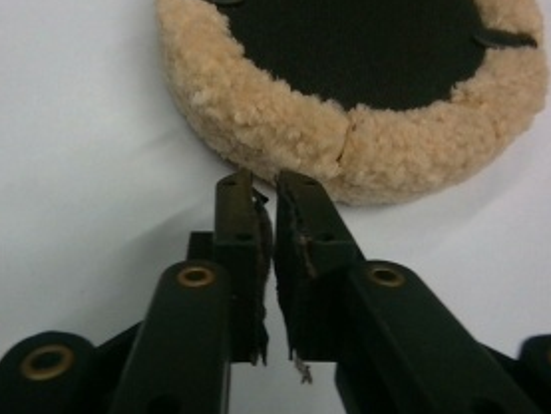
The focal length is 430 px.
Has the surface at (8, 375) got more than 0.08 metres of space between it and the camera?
no
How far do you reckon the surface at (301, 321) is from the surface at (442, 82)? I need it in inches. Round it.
4 inches
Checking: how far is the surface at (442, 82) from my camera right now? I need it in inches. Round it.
Its depth is about 5 inches.
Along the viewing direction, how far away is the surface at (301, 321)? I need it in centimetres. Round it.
Depth: 8 centimetres.
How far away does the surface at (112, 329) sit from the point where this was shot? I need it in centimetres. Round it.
11 centimetres from the camera.
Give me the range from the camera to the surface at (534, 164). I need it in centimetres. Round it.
Around 16 centimetres.
